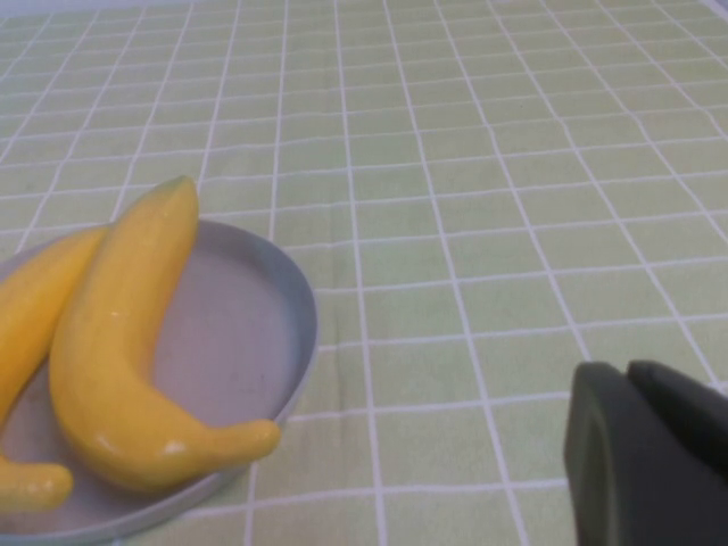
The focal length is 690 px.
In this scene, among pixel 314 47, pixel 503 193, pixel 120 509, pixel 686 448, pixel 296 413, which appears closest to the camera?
pixel 686 448

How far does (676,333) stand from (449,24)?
0.419 metres

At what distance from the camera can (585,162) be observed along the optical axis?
1.468 feet

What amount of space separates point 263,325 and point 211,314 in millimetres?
30

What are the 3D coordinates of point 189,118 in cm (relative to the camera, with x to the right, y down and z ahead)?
(-13.2, -12.9, 53.1)

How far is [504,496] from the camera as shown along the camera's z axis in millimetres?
267

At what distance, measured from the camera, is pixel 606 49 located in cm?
57.8

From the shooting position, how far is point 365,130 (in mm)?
499

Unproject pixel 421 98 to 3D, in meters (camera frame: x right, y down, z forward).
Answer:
(0.046, -0.146, 0.533)

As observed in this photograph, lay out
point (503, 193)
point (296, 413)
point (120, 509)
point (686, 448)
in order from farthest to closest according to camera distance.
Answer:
point (503, 193)
point (296, 413)
point (120, 509)
point (686, 448)

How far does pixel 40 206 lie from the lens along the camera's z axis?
0.448 meters

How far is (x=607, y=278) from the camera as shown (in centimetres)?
36.0

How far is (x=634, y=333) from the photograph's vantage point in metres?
0.328

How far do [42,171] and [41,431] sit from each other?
0.246 meters

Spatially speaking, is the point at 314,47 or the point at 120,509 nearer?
the point at 120,509

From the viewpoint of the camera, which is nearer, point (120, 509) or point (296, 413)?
point (120, 509)

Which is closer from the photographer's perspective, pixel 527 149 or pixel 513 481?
pixel 513 481

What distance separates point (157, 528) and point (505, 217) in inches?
9.98

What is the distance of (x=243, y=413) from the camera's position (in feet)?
0.993

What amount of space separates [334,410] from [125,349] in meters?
0.091

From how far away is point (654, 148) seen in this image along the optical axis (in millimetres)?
456

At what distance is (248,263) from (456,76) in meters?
0.277

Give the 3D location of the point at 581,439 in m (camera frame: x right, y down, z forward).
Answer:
(0.031, 0.021, 0.098)
